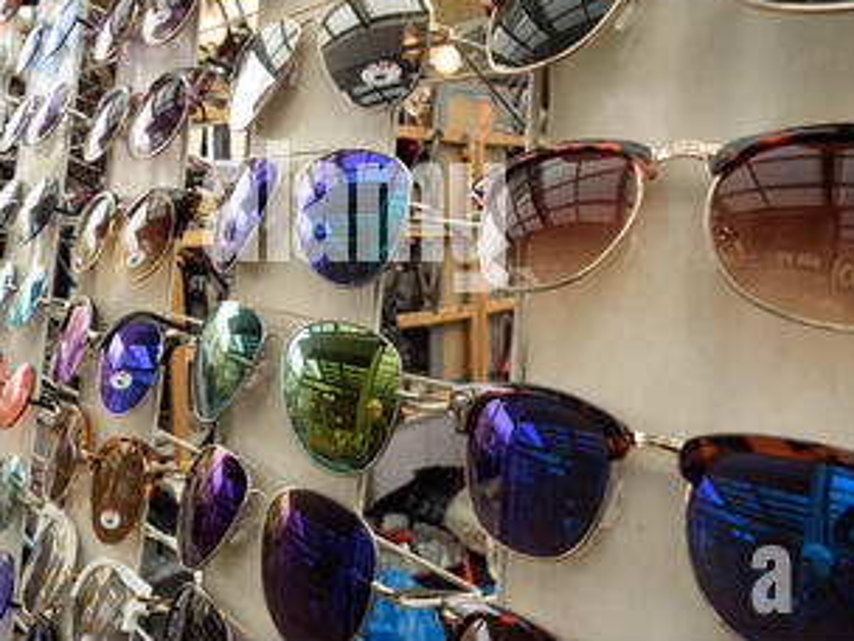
Pick the nearer of the sunglasses at (296, 552) and the sunglasses lens at (816, 549).
the sunglasses lens
